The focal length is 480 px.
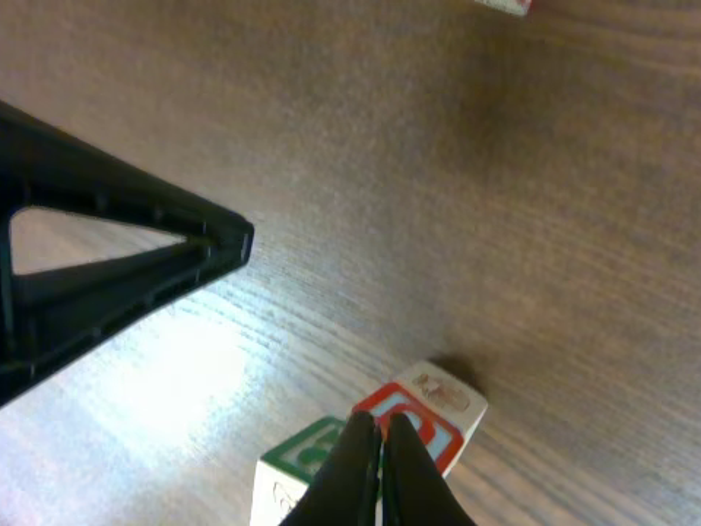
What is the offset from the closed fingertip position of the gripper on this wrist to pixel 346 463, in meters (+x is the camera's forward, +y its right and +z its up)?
(-0.024, -0.006, 0.005)

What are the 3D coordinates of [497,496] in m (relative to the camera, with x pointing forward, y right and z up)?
(0.173, 0.055, -0.087)

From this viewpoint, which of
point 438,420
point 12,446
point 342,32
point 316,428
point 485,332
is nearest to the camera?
point 316,428

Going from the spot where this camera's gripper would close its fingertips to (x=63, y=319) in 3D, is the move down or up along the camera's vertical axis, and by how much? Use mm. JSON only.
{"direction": "up", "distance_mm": 20}

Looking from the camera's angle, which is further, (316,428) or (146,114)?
(146,114)

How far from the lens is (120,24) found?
0.261 metres

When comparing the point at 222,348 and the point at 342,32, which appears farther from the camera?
the point at 222,348

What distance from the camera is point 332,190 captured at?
0.657ft

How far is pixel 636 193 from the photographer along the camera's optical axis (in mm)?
143

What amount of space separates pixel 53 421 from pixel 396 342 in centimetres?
26.8

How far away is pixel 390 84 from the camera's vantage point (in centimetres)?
18.3

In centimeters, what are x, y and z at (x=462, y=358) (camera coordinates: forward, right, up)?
(17.6, 4.2, -3.6)

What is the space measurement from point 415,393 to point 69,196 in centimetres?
11.2

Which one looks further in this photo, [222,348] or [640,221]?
[222,348]

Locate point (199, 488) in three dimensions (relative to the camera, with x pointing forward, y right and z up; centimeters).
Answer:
(25.8, -8.1, -12.1)

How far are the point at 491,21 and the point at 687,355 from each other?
0.418 ft

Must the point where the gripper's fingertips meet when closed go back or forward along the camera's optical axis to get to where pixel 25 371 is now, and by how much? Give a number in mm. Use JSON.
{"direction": "forward", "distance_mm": 19}

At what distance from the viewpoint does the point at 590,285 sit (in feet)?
0.497

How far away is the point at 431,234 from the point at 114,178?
0.356 ft

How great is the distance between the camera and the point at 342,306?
0.662 feet

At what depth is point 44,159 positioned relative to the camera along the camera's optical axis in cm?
10.1

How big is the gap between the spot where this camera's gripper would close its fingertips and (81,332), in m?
0.081

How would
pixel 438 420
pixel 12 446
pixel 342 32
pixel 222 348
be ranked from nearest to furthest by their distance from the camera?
pixel 438 420
pixel 342 32
pixel 222 348
pixel 12 446

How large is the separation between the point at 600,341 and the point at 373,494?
0.370 feet

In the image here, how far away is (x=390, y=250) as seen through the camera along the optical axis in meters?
0.188

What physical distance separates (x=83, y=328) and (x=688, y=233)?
17.3cm

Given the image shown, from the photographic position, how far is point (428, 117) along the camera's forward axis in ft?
0.577
